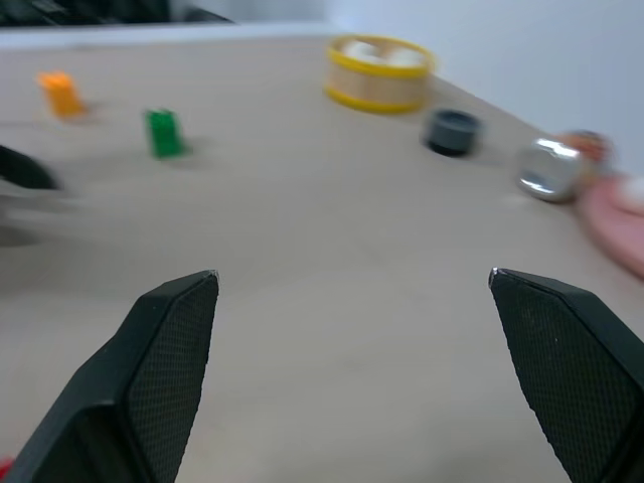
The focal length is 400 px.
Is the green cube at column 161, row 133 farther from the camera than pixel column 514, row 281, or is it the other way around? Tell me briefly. Farther: the green cube at column 161, row 133
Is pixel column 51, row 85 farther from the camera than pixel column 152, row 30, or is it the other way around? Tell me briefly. Farther: pixel column 152, row 30
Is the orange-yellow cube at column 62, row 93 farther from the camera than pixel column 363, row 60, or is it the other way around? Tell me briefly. Farther: pixel column 363, row 60
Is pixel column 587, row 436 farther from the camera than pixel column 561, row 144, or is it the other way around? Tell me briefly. Farther: pixel column 561, row 144
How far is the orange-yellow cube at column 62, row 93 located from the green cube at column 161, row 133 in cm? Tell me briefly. Approximately 15.3 cm.
